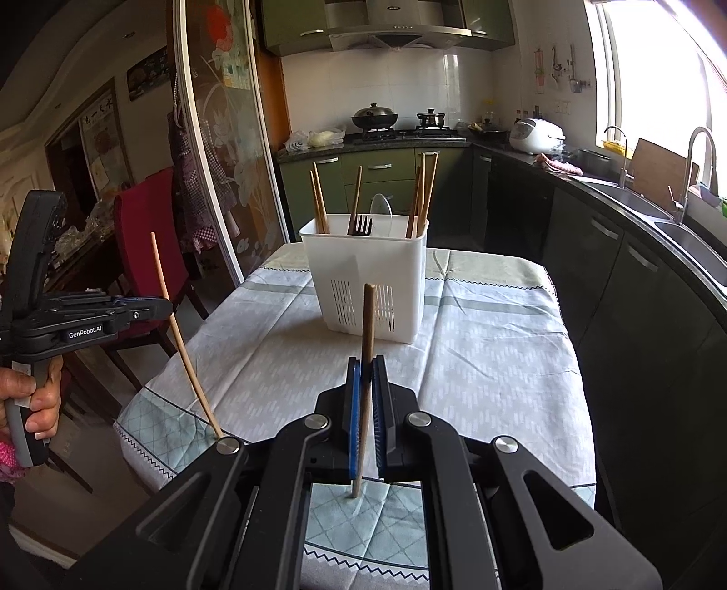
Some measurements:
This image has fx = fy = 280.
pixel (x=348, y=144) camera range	165 cm
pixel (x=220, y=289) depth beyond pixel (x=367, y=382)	177 cm
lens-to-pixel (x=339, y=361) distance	36 cm
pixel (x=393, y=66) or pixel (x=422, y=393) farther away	pixel (x=393, y=66)
